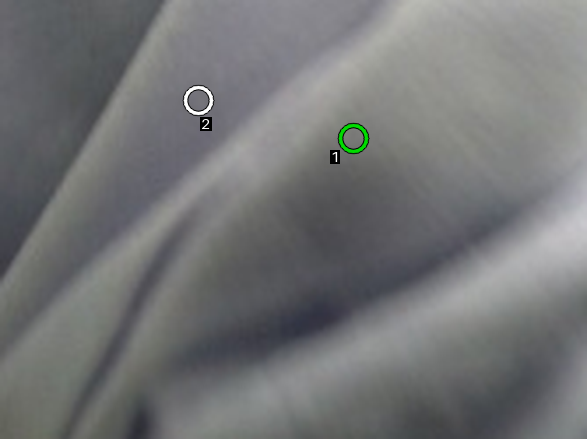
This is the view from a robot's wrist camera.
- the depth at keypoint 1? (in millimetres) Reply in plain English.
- Looks like 67 millimetres.
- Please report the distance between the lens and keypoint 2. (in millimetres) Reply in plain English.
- 70 millimetres from the camera.
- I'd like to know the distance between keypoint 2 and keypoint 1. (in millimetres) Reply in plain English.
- Somewhere around 15 millimetres.
